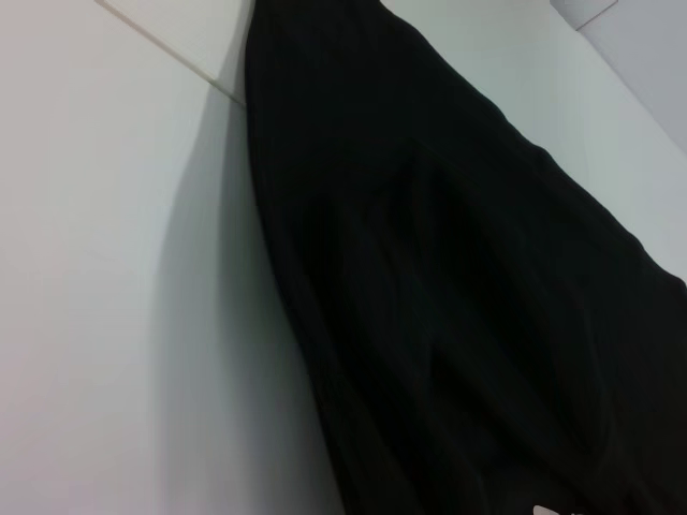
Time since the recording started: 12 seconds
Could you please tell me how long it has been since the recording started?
It has been 12 seconds since the recording started.
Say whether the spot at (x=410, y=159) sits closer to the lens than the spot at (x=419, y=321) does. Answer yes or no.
No.
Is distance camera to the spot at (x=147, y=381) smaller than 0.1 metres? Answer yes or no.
No.
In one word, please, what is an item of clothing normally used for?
Wearing
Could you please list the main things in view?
Dark cloth, pale surface
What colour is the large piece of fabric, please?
Black
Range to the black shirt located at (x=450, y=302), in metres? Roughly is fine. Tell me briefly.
0.34 metres or so.
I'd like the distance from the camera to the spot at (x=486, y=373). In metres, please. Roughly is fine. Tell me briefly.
Somewhere near 0.32 metres.
